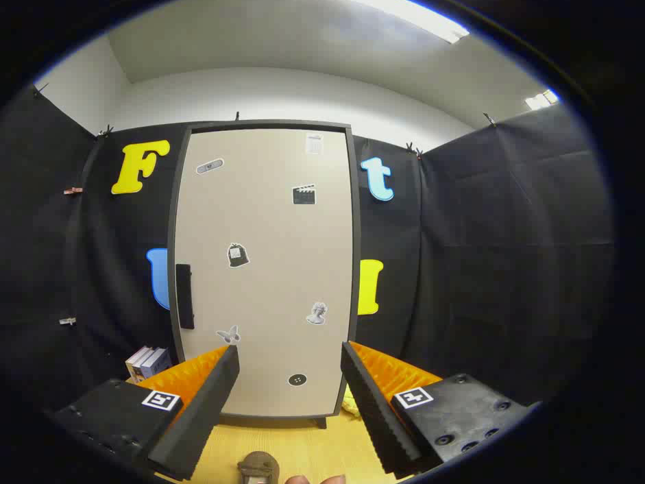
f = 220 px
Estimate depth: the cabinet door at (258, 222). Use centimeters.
I'd estimate 40.0 centimeters.

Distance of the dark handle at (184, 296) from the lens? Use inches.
14.3 inches.

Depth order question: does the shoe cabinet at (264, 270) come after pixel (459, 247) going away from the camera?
no

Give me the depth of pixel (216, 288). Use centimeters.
Depth: 37.9 centimeters.

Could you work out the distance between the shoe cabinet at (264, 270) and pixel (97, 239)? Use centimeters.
Close to 87.7 centimeters.

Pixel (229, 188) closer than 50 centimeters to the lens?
yes

